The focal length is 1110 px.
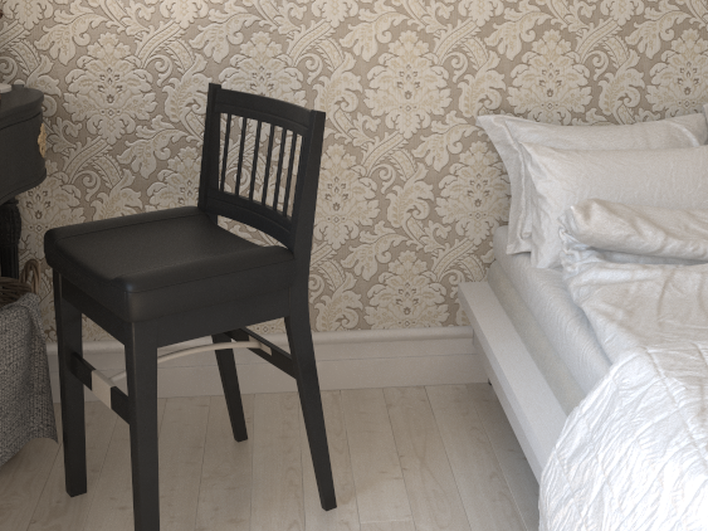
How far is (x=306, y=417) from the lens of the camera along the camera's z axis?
236cm

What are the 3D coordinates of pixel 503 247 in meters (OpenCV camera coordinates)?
(0.38, -0.05, 2.82)

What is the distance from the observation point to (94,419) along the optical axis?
9.43ft

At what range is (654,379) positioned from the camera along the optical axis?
174cm

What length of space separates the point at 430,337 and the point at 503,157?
20.5 inches

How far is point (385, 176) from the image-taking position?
286 cm

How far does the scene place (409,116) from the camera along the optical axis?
9.25ft

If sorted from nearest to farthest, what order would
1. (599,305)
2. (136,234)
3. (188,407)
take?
(599,305)
(136,234)
(188,407)

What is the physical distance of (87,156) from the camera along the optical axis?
9.16 feet

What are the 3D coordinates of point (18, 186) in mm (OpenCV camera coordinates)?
(-733, -174, 2468)

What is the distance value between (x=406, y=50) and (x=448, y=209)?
432 mm

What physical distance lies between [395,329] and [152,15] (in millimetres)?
1026

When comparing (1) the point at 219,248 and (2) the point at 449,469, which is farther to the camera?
(2) the point at 449,469

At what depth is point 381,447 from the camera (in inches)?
107

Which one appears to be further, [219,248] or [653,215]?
[653,215]

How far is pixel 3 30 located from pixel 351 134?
89 cm

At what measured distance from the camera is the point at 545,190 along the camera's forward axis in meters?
2.58

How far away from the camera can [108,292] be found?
2089 mm

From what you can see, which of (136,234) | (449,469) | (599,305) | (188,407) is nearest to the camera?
(599,305)

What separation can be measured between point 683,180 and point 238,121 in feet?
3.61

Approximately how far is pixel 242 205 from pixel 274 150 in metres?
0.41

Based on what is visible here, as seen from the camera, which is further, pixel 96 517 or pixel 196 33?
pixel 196 33

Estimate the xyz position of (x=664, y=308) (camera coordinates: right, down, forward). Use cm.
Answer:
(61, 8, 218)
